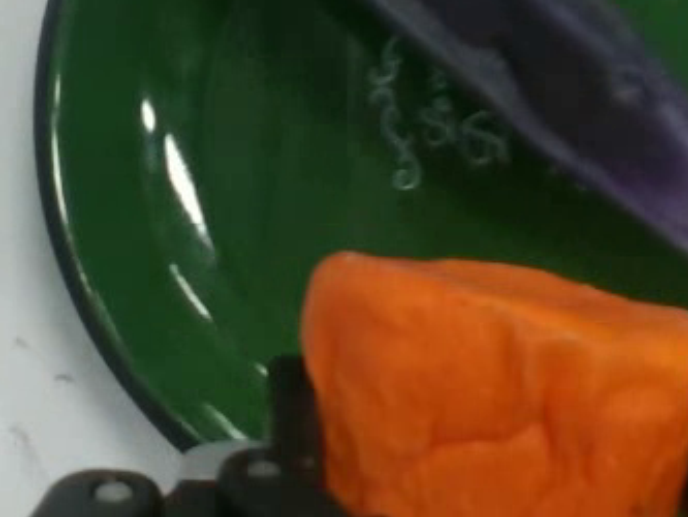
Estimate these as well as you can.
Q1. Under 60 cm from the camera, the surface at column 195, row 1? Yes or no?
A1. yes

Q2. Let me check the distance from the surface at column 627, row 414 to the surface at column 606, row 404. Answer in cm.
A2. roughly 0.3 cm

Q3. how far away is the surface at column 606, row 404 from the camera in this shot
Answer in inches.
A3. roughly 6.3 in

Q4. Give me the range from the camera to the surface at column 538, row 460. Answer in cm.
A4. roughly 16.1 cm

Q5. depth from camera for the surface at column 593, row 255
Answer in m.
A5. roughly 0.311 m

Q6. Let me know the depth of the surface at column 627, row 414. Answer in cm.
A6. roughly 15.9 cm

